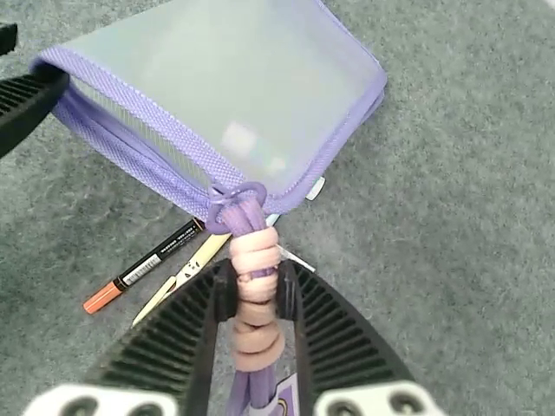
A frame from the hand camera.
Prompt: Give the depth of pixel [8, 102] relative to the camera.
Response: 15.4 cm.

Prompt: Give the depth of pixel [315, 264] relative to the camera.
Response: 30.2 cm.

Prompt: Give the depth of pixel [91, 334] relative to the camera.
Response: 27.0 cm.

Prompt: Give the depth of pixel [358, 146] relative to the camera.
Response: 31.8 cm.

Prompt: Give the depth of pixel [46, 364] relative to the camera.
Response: 26.3 cm.

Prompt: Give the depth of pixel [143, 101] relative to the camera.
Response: 14.9 cm.

